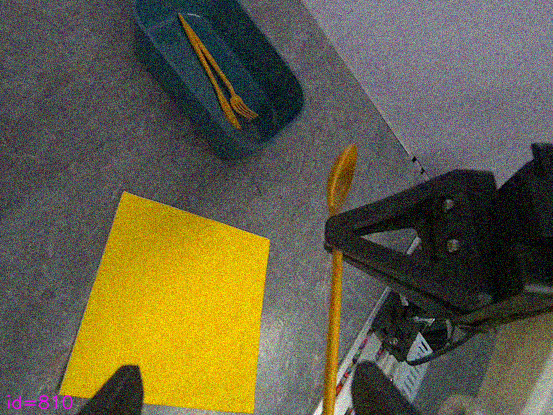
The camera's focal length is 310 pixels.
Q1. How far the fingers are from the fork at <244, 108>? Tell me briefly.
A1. Around 429mm, I'd say.

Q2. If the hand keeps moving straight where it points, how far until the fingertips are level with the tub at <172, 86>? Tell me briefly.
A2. 366mm.

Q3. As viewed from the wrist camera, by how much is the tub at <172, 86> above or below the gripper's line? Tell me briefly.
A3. 35mm up in the wrist view.

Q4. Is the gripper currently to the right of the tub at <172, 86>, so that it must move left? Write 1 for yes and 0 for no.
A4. 1

